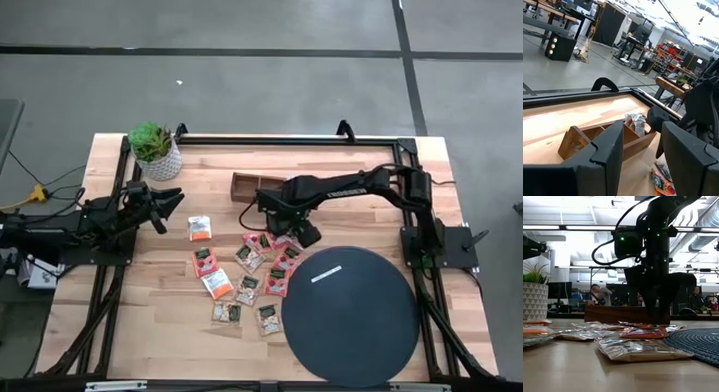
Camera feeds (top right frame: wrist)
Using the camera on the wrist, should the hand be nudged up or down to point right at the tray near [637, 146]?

Down, in the image.

